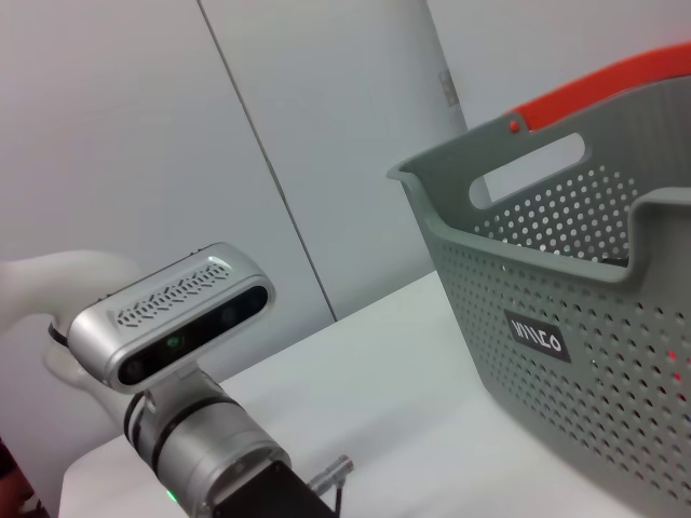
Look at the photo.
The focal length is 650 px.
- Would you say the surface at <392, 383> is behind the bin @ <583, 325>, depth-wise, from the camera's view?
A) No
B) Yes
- B)
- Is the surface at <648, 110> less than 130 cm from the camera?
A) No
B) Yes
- B)
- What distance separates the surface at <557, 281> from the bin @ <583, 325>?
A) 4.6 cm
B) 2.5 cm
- B)
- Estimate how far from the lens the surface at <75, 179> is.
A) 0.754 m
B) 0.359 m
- A)
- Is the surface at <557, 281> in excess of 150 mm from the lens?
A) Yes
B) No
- A)
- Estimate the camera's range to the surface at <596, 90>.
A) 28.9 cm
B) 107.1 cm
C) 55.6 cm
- C)
